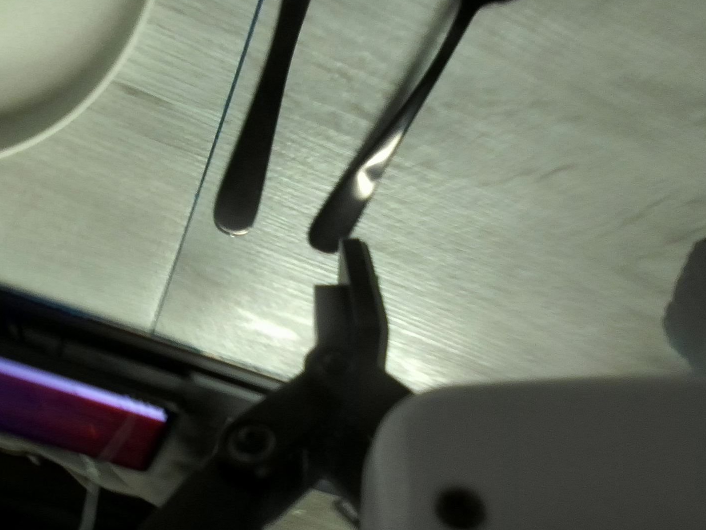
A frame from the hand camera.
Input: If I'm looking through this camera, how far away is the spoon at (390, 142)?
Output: 25.7 cm.
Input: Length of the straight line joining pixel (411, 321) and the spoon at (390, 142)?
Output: 10.3 cm.
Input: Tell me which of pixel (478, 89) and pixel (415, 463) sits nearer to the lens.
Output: Pixel (415, 463).
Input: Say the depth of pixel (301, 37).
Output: 23.4 cm.
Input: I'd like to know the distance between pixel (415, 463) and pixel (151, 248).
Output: 23.1 cm.
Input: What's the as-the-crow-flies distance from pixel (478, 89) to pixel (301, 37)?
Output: 8.4 cm.
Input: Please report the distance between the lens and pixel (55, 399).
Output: 31.3 cm.
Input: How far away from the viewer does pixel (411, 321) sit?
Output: 30.4 cm.
